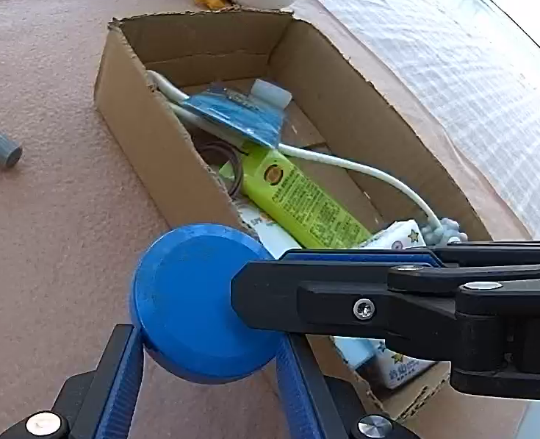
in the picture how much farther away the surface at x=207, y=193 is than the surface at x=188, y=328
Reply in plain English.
About 92 mm.

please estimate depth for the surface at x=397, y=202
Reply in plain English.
Close to 326 mm.

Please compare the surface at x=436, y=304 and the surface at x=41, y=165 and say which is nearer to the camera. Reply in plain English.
The surface at x=436, y=304, I think.

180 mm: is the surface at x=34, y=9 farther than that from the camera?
yes

